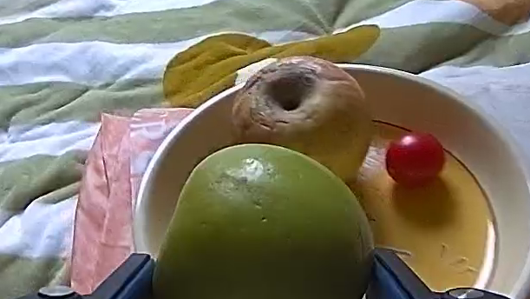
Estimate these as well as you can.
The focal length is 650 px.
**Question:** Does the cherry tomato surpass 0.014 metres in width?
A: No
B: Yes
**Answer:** B

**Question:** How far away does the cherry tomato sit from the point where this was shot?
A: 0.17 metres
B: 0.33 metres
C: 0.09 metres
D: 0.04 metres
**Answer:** B

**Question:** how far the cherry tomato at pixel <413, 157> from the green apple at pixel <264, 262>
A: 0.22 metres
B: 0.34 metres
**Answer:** A

